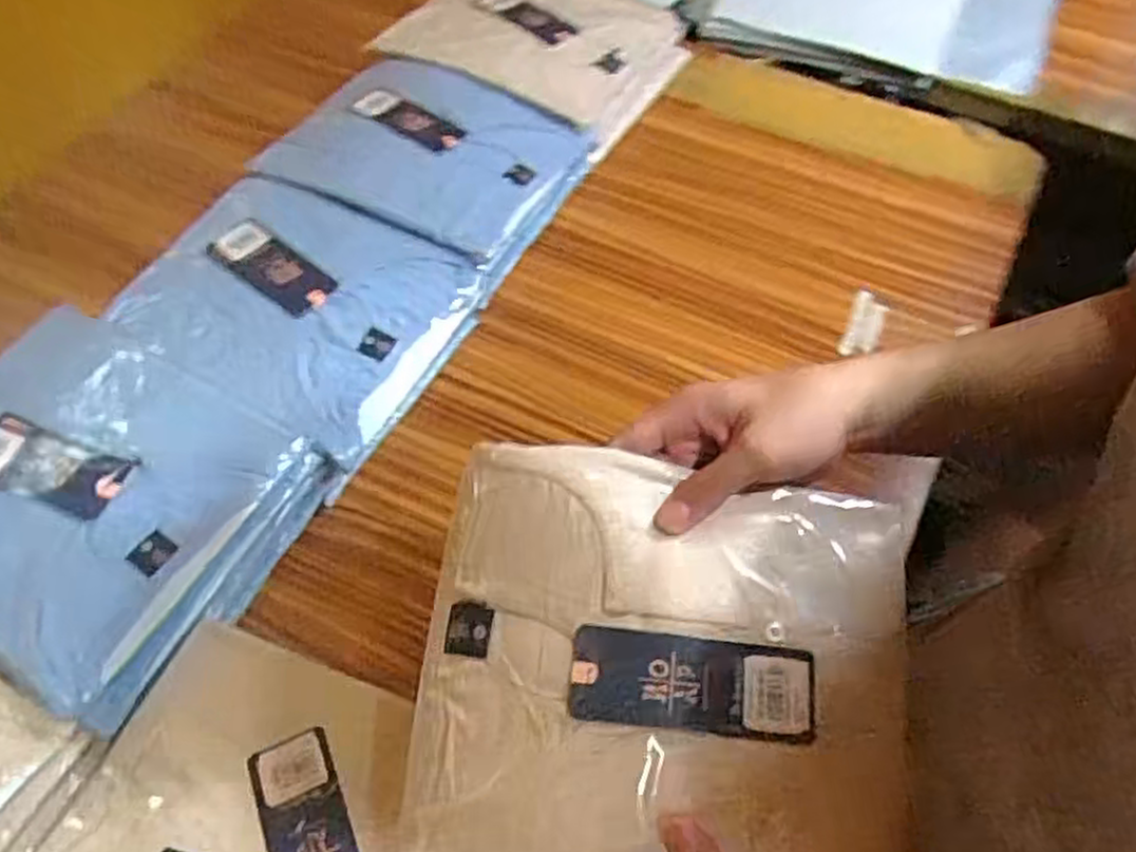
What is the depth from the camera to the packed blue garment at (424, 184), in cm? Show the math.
Opposite edges: (252, 171), (591, 165)
Actual size across the view ≈ 32.2 cm
Size in the image = √((591 − 252)² + (171 − 165)²) = 339 px
Focal length ≈ 790 px
Depth = focal length × actual size / size in the image = 790 × 32.2 / 339 = 75.0 cm
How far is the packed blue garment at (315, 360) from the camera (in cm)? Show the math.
Opposite edges: (197, 218), (416, 398)
Actual size across the view ≈ 22.7 cm
Size in the image = √((416 − 197)² + (398 − 218)²) = 283 px
Depth = focal length × actual size / size in the image = 790 × 22.7 / 283 = 63.4 cm
